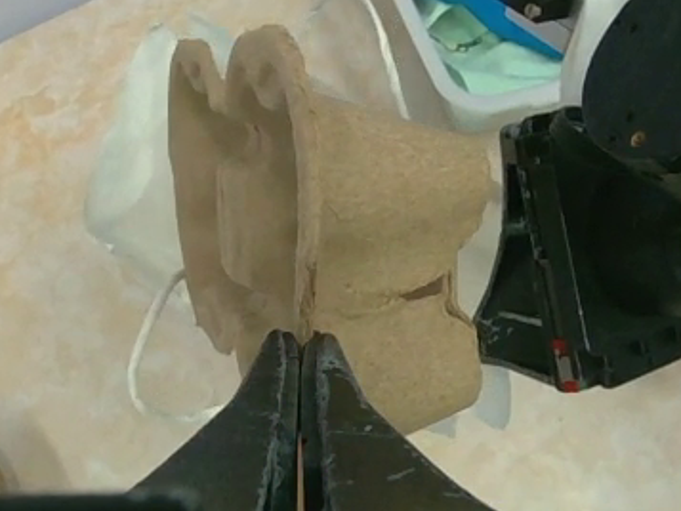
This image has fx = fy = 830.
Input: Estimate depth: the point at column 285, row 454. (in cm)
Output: That's 9.2 cm.
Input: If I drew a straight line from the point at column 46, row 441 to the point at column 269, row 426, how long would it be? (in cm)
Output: About 56.2 cm.
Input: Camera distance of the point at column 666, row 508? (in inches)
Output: Roughly 23.7 in.
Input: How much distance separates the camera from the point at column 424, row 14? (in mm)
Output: Roughly 710 mm from the viewpoint.
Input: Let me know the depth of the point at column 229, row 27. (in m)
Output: It's 0.758 m away.
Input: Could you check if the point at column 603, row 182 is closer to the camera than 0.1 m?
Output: No
